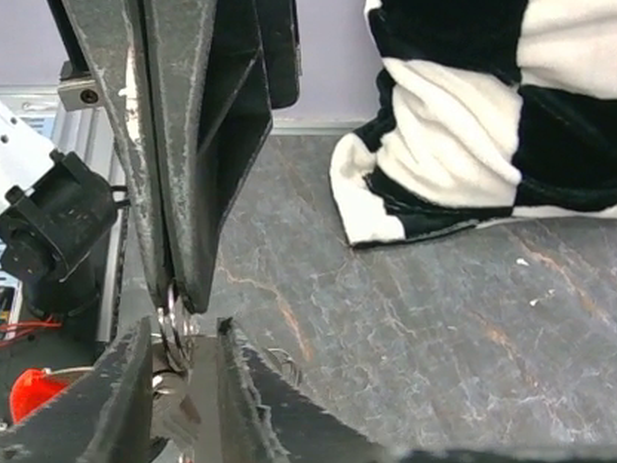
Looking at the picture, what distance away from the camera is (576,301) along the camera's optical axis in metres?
0.630

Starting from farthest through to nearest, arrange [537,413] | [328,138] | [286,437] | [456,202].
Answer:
[328,138], [456,202], [537,413], [286,437]

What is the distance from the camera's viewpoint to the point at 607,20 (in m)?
0.526

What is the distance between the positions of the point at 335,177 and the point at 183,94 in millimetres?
533

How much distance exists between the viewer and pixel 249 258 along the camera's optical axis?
2.005 feet

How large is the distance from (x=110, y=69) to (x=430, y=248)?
53.2 centimetres

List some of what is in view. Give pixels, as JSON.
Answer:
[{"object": "keyring", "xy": [171, 325]}]

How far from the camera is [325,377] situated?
0.539m

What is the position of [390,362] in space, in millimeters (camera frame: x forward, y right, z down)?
(558, 67, 111)

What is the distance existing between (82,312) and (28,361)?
0.205 feet

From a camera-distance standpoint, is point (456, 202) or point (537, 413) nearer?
point (537, 413)

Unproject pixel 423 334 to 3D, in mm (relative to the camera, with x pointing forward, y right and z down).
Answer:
(582, 97, 90)

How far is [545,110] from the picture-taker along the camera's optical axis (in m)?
0.585

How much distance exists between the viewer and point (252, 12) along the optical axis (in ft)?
0.583

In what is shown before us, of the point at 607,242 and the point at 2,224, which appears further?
the point at 607,242

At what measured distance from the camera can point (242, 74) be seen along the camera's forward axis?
0.181m

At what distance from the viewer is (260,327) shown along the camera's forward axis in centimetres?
56.2

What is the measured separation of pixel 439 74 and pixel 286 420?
55.2 centimetres
